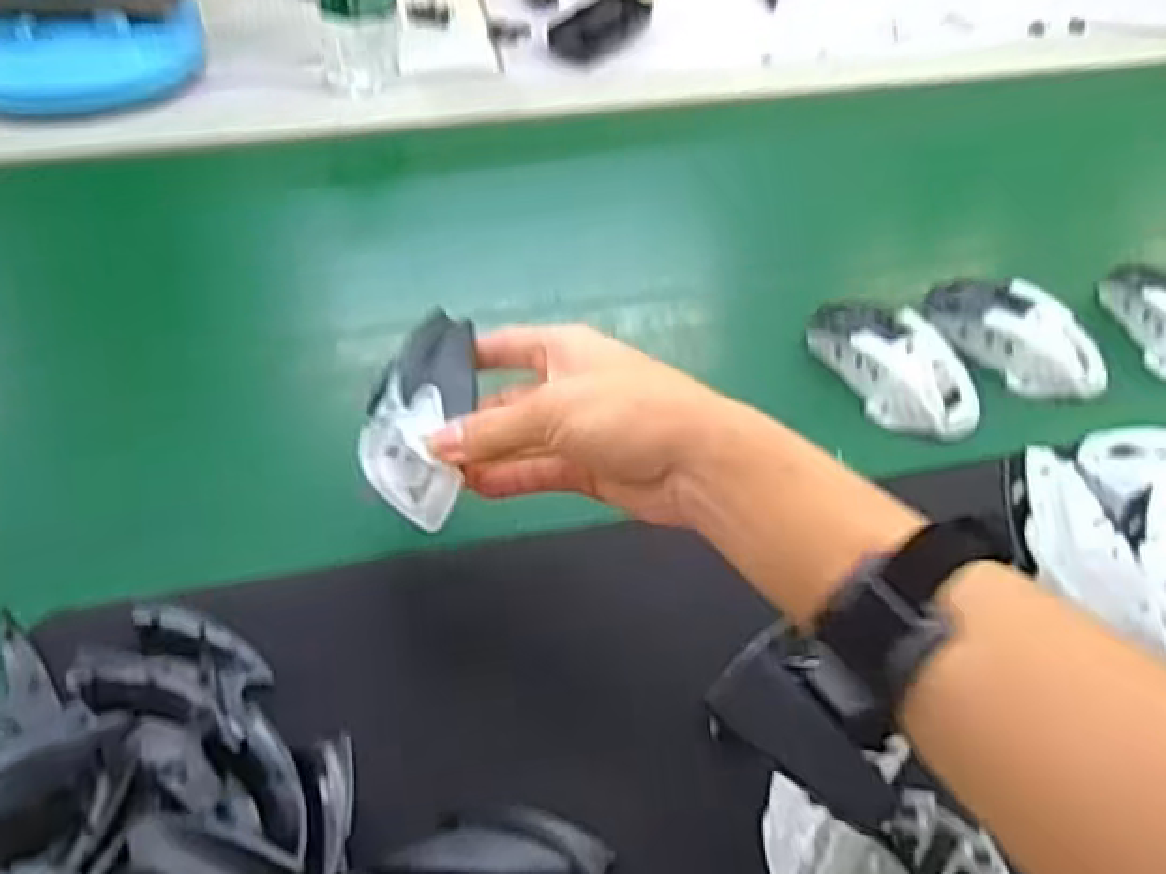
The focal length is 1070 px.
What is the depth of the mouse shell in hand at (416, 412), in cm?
48.2
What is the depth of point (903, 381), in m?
0.644
